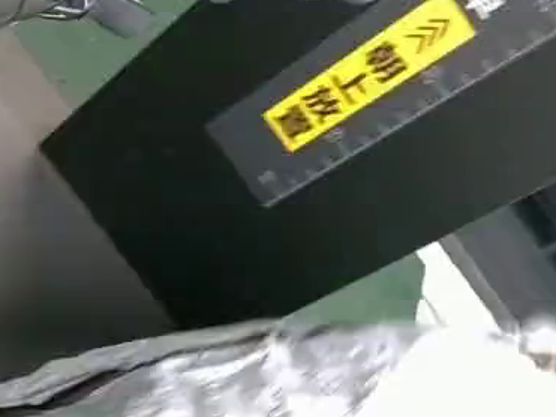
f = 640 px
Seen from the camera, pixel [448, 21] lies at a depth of 261 millimetres.
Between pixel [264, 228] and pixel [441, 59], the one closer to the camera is pixel [441, 59].
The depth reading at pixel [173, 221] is 347 millimetres.
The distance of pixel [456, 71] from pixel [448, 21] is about 21 millimetres.
